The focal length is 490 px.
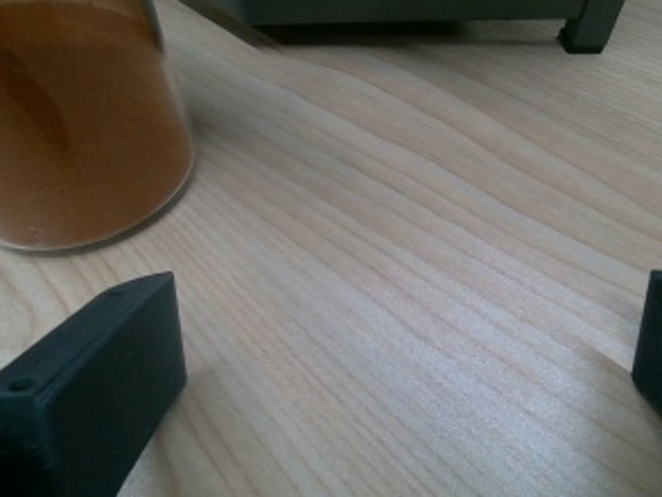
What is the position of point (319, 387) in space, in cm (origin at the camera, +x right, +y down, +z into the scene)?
(-0.2, 2.1, 7.4)

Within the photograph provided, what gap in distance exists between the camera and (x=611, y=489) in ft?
0.207

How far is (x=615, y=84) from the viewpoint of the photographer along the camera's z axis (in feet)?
0.398

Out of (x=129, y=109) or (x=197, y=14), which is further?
(x=197, y=14)

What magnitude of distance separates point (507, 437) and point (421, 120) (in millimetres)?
73

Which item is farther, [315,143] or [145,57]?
[315,143]

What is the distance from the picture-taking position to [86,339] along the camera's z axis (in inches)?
1.95

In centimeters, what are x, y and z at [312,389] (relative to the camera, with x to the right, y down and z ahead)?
(-0.3, 2.1, 7.4)

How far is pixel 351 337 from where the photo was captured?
0.079 m

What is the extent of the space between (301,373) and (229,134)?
6.1cm

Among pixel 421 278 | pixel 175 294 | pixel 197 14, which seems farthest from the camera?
pixel 197 14

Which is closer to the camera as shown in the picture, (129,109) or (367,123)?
(129,109)

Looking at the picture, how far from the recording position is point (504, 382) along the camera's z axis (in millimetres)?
73

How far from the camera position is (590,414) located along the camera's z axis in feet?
0.228

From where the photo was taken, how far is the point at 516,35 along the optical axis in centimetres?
13.8

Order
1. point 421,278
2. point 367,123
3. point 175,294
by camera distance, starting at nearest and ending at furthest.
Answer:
point 175,294
point 421,278
point 367,123

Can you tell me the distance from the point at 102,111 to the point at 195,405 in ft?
0.155

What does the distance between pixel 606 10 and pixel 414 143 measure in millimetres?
67

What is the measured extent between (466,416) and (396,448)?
0.45 inches

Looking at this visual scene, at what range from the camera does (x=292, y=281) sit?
86mm

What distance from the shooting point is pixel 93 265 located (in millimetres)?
91

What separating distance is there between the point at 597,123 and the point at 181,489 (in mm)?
113

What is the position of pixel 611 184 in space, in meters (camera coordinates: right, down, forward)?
(0.059, -0.013, 0.099)
